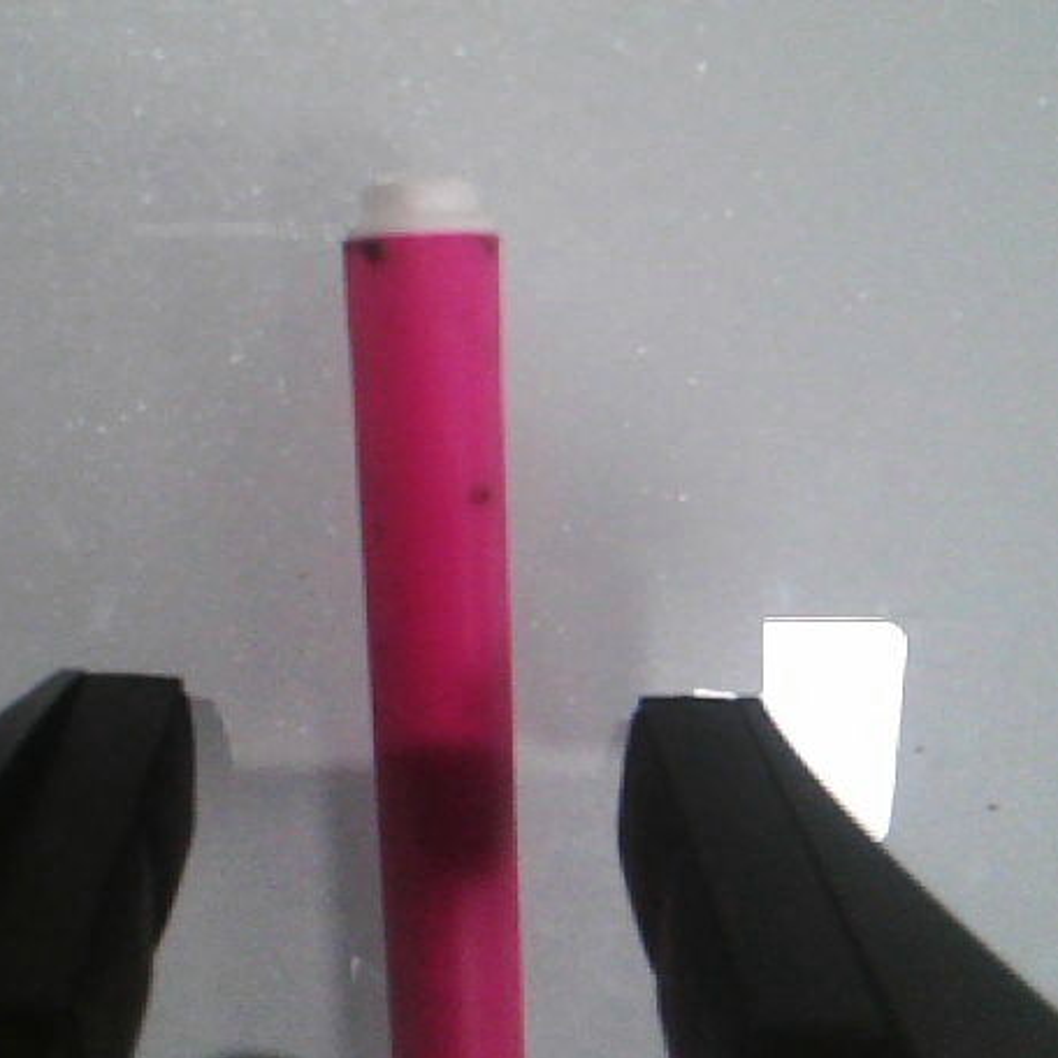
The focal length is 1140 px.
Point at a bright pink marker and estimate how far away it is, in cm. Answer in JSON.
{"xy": [421, 254], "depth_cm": 10.8}
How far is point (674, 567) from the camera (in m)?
0.132
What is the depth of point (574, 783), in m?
0.136
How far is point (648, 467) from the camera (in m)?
0.130
